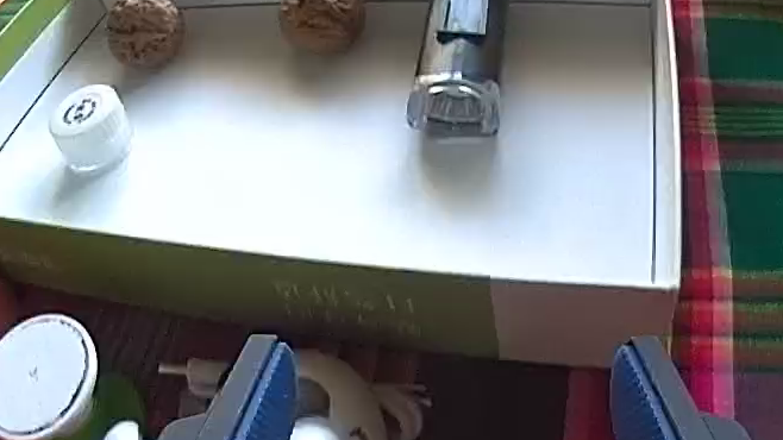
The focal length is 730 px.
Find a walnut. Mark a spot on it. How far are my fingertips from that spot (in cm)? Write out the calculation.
Where the fingertips would meet: at (452, 370), depth ≈ 12.9 cm
Walnut: at (323, 17), depth ≈ 24.2 cm
Ahead = object depth - fingertip depth = 24.2 - 12.9 = 11.3 cm
Right of the fingertips ≈ -4.3 cm
Down from the fingertips ≈ -8.8 cm
Total distance = sqrt(ahead^2 + right^2 + down^2) = sqrt(11.3^2 + (-4.3)^2 + (-8.8)^2) = 15.0 cm
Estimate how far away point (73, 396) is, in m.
0.141
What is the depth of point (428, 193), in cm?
20.7
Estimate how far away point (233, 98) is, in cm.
24.8
